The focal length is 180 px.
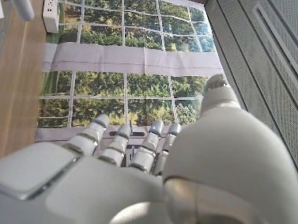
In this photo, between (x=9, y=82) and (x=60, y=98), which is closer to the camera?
(x=9, y=82)

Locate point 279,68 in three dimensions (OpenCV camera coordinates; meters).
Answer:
(1.011, -0.310, 1.318)

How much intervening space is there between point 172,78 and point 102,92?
1.025 feet

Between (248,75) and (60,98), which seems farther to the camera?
(248,75)

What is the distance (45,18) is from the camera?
0.796m

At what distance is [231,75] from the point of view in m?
1.797

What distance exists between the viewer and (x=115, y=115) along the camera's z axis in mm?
679

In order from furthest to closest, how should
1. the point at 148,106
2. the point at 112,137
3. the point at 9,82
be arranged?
the point at 148,106 → the point at 112,137 → the point at 9,82

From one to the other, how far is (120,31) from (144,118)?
463mm

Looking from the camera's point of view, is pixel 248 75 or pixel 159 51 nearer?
pixel 159 51

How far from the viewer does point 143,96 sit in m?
0.738

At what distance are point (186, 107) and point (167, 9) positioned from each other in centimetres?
62.4

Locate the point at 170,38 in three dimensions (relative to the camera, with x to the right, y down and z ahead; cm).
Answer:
(11.5, -35.3, 94.3)

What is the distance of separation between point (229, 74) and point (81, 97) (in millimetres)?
1606

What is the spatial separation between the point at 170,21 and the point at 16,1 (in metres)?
0.943

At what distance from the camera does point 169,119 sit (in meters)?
0.704

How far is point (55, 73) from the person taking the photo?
736mm

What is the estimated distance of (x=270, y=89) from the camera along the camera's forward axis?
138.1cm

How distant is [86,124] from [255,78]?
4.895 feet

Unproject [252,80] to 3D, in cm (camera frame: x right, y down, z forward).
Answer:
(93.7, -26.2, 154.8)

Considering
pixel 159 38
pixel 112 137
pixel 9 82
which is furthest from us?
pixel 159 38

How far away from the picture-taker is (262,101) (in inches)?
56.96

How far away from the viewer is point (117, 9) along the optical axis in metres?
0.983
